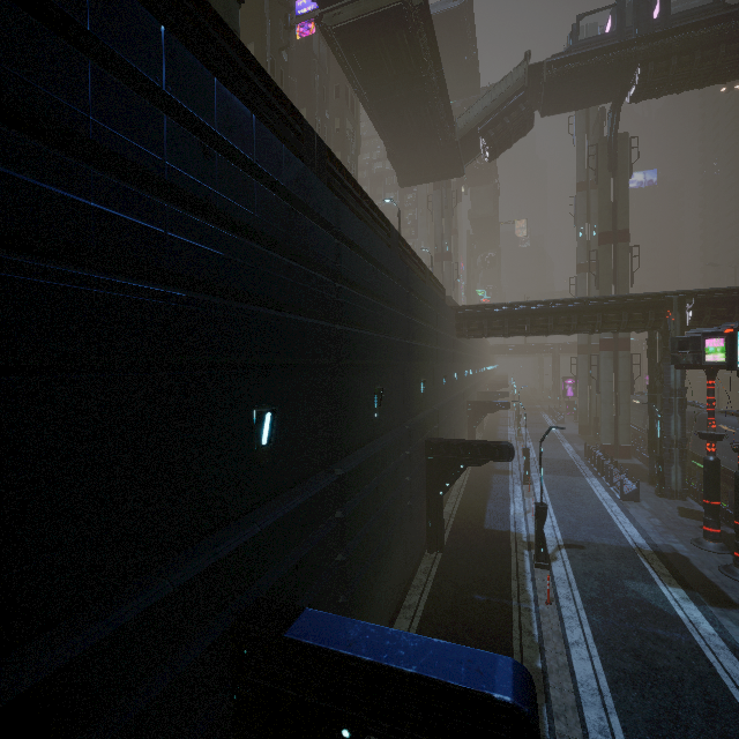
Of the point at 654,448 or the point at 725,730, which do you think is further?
the point at 654,448

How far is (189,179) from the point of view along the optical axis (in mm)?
4230

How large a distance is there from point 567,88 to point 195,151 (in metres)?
35.1

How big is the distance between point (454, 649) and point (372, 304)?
25.0 ft

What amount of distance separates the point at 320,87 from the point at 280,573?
33852 millimetres

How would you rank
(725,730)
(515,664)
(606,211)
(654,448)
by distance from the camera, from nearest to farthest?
(515,664)
(725,730)
(654,448)
(606,211)

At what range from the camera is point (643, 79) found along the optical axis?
26.1 meters

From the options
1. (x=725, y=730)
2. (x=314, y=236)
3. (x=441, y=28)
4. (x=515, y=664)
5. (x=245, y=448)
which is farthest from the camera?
(x=441, y=28)

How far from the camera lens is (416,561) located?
50.0 feet

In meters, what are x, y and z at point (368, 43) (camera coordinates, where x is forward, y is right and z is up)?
(20.61, -0.03, 18.19)

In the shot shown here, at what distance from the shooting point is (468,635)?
36.7 feet

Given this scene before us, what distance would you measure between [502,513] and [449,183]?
40385mm

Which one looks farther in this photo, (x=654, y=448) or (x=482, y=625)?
(x=654, y=448)

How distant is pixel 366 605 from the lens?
9.90 m

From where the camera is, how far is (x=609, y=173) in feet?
102

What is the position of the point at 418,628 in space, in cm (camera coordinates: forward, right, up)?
(1152, 153, -808)

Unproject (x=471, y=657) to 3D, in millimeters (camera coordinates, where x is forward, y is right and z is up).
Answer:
(4109, 1136, -3204)

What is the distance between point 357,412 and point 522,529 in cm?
1368

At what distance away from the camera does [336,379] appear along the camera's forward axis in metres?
8.30

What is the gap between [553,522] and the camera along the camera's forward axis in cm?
1902

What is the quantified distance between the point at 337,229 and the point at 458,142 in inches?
1103

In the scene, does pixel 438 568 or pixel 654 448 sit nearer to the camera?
pixel 438 568

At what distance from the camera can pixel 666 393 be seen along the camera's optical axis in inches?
860
